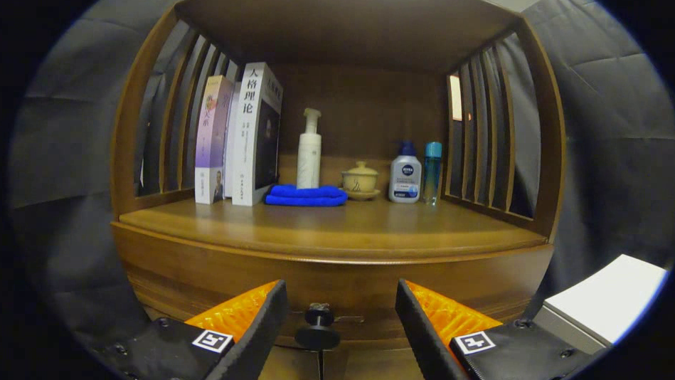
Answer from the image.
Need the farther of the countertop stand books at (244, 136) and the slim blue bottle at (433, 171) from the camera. slim blue bottle
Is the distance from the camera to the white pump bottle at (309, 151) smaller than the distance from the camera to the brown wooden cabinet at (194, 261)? No
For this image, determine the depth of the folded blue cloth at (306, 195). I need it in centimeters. 37.1
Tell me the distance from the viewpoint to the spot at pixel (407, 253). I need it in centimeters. 18.8
